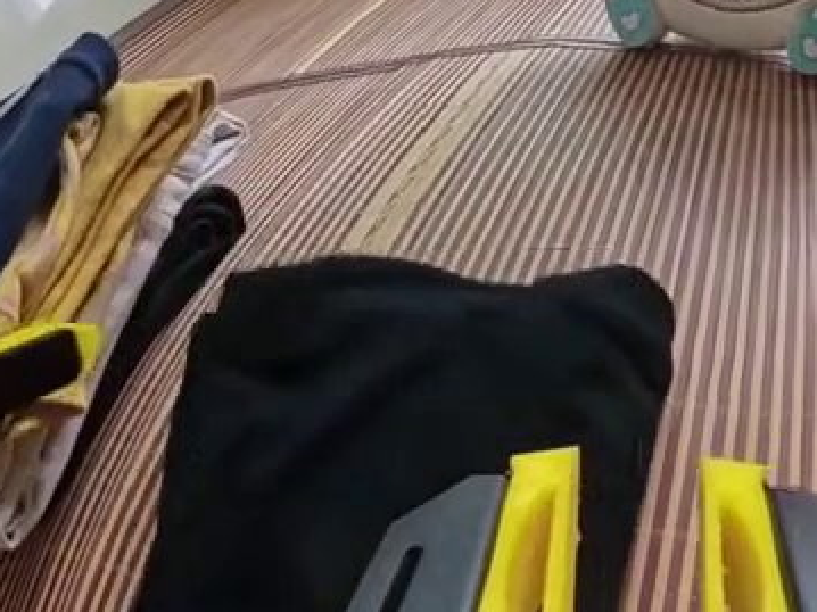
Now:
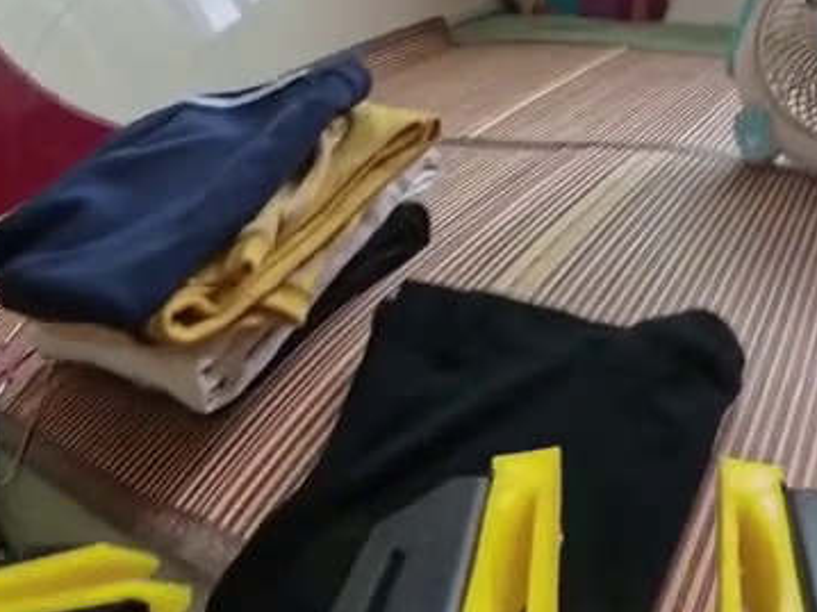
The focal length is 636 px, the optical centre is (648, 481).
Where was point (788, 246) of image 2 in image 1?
[695, 151]
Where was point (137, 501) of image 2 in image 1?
out of view
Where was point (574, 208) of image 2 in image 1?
[417, 144]
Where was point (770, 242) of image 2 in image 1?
[671, 149]
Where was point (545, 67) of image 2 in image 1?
out of view
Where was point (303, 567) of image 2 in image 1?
out of view
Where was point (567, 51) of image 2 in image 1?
out of view
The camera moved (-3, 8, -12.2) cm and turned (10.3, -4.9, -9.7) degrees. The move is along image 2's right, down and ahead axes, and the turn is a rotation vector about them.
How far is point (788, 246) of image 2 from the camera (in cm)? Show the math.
Same point in image 1: (695, 151)
Lens distortion: too large to triangulate
Estimated depth ~ 62.0 cm
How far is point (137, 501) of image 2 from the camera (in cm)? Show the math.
Same point in image 1: out of view, so can't triangulate
Estimated depth ~ 41.4 cm
